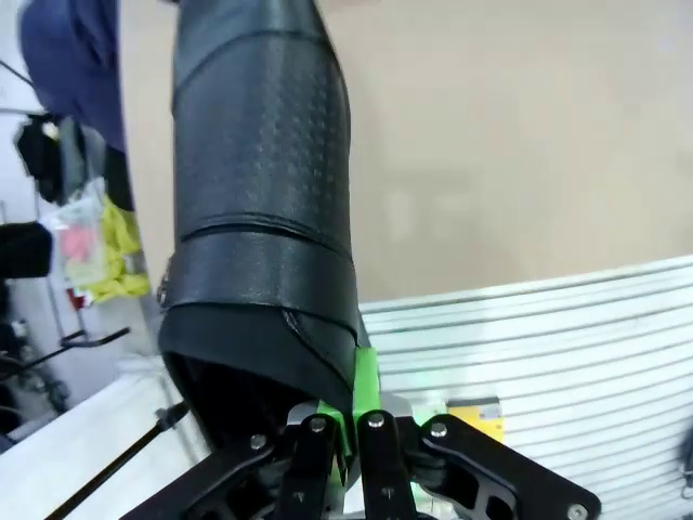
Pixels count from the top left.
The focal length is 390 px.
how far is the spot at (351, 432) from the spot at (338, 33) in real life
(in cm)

34.6

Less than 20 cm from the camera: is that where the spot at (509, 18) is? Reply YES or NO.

NO

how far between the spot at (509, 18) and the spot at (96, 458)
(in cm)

163.6

